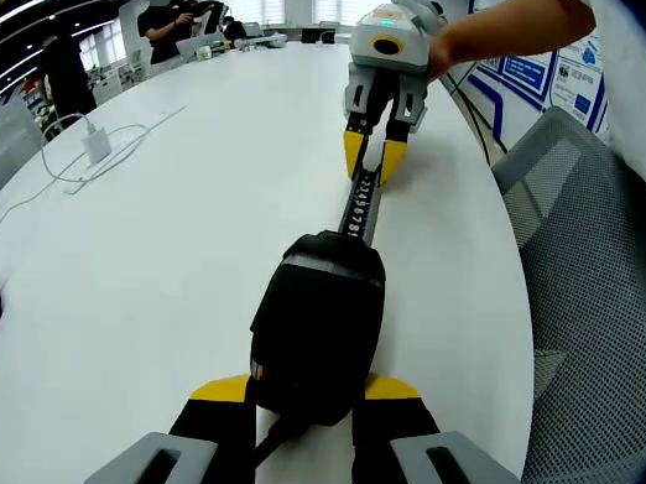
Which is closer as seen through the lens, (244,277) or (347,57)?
(244,277)

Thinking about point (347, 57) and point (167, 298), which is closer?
point (167, 298)

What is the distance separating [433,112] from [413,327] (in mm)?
488

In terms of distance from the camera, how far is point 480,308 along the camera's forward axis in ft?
0.584

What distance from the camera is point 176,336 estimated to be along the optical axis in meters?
0.151

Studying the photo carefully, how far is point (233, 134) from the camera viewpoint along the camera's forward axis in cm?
34.4

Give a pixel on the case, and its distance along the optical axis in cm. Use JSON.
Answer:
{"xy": [318, 327], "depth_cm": 8.1}

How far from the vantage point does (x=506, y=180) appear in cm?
32.0

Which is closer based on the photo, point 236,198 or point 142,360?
point 142,360

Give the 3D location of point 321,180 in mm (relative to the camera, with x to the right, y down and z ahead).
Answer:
(-2, -65, 271)

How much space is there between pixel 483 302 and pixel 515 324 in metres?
0.038

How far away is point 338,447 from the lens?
0.114 metres

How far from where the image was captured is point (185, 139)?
341mm

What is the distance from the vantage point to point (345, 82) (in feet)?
1.886

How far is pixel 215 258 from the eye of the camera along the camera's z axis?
19.8 cm

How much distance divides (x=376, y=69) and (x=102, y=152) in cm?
43.5

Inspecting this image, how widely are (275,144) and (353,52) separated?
0.161 metres

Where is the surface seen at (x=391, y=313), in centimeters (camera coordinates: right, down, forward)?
(4.8, 4.9, 17.4)
